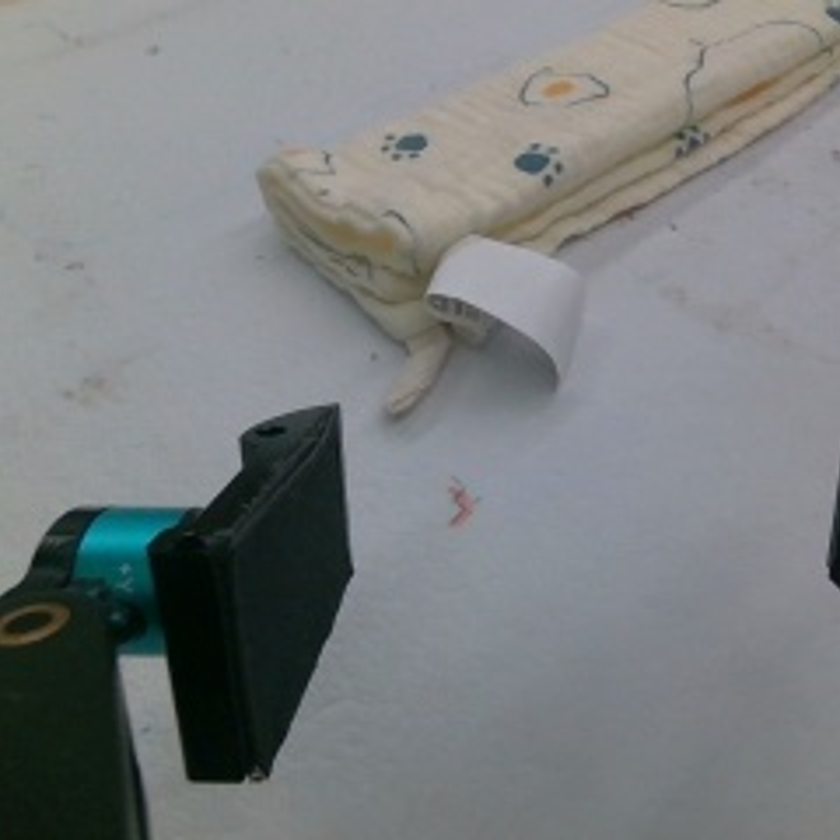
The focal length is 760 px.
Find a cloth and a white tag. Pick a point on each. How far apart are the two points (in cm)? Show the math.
Cloth: at (582, 131), depth ≈ 23.1 cm
White tag: at (495, 285), depth ≈ 19.2 cm
Gap across the image ≈ 5.9 cm
Depth gap = 23.1 - 19.2 = 3.9 cm
Distance = √(gap across the image² + depth gap²) = √(5.9² + 3.9²) = 7.1 cm
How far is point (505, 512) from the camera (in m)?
0.177
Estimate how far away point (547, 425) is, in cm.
19.3
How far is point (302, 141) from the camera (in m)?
0.277
